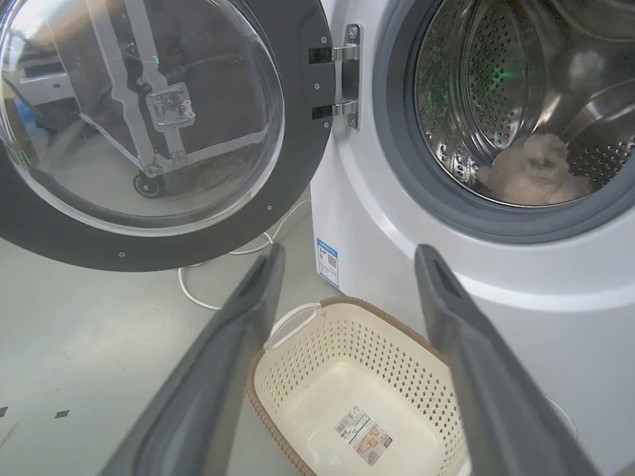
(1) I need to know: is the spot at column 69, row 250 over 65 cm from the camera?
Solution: no
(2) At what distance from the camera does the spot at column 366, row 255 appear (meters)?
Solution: 0.600 m
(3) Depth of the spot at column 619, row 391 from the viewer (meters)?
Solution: 0.326 m
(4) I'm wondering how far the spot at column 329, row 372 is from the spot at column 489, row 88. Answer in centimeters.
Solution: 67.4 cm
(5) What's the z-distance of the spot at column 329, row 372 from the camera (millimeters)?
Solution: 612 mm
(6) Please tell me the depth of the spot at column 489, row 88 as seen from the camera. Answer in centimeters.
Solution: 66.1 cm
